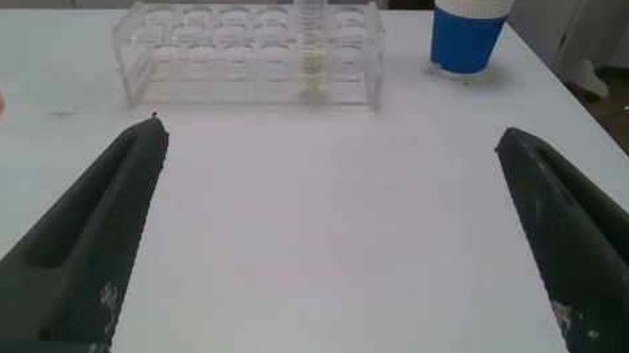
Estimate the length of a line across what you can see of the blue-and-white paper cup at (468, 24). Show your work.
Actual size ≈ 6.3 cm
Opposite edges: (434, 22), (501, 26)
Size in pixels = √((501 - 434)² + (26 - 22)²) = 67 px
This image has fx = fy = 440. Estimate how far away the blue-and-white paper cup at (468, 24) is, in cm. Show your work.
Distance = focal length × actual size / size in pixels = 440 × 6.3 / 67 = 41.4 cm
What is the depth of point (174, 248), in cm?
29.0
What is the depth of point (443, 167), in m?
0.35
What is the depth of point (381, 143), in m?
0.38
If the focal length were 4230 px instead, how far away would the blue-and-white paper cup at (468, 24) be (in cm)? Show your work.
Distance = focal length × actual size / size in pixels = 4230 × 6.3 / 67 = 397.7 cm
